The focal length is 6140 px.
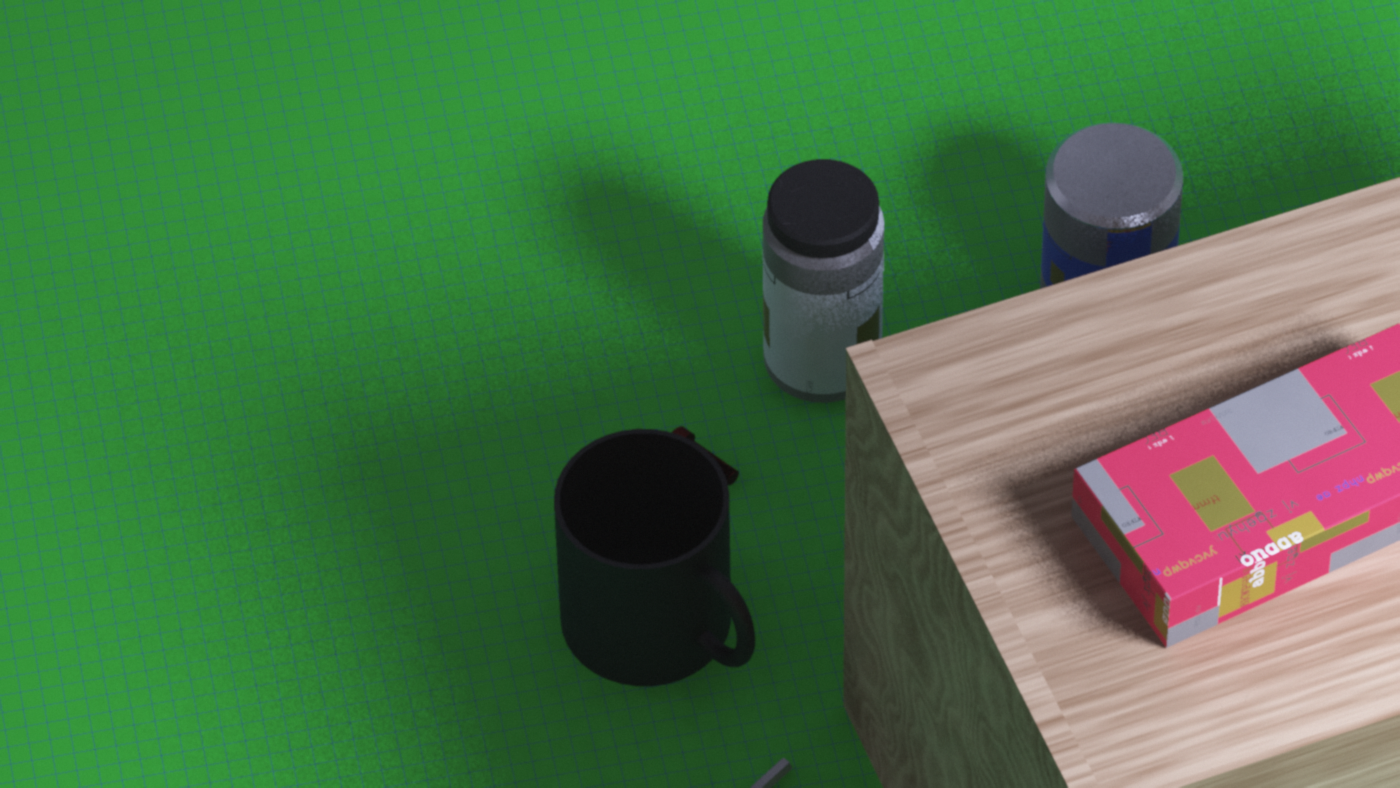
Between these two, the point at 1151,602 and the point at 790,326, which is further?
the point at 790,326

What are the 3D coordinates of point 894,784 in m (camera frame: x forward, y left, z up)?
(3.161, -0.100, -0.201)

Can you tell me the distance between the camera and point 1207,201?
342.6cm

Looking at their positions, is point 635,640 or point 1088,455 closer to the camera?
point 1088,455

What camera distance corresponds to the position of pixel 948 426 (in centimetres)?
295.1

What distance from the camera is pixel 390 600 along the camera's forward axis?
326.6 centimetres

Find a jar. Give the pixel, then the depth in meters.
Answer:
(820, 275), 3.248 meters

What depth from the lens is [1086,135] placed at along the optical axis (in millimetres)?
3313

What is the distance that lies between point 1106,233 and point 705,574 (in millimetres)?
304

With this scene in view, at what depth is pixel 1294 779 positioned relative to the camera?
9.365 ft

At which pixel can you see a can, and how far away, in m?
[1108,200], 3.285 m

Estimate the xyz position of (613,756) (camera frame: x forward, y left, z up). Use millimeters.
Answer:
(3203, 45, -189)

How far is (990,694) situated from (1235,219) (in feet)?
1.915

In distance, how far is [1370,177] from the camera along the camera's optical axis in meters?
3.435

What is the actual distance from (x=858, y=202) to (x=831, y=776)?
0.306m

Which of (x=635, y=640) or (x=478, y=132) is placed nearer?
(x=635, y=640)

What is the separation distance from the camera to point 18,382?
335.9cm

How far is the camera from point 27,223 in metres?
3.428

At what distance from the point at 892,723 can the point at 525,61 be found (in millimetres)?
552
